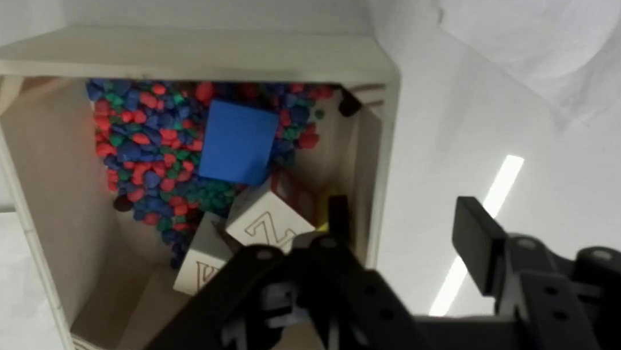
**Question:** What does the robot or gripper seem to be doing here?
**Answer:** It seems to be reaching into a wooden box to pick something out.

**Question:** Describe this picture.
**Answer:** A dark gripper reaches over a pale box on a white surface, with red, blue and green pebbles, a plain blue block and lettered blocks inside.

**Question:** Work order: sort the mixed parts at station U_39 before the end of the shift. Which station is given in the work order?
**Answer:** Station U_39

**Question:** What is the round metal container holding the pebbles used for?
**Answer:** The container isn't round metal; it's a box with straight sides that looks wooden.

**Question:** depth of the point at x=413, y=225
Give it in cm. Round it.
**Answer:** About 23 cm.

